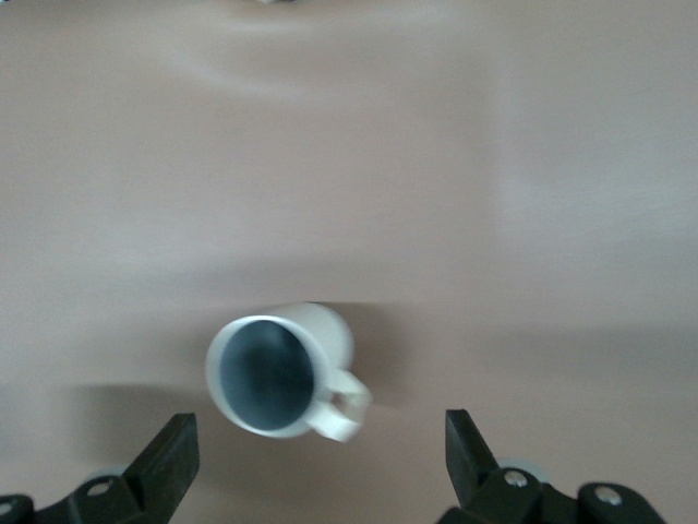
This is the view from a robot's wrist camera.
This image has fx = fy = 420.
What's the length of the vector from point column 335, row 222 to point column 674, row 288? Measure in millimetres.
Approx. 268 mm.

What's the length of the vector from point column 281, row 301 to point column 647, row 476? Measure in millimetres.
Approx. 324 mm.

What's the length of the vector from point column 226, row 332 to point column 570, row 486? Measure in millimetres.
Approx. 298 mm.

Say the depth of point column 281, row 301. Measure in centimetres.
Approx. 37.6 cm.

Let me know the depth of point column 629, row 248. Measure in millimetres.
Approx. 320 mm.

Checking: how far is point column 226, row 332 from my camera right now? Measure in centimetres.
Approx. 30.0 cm.

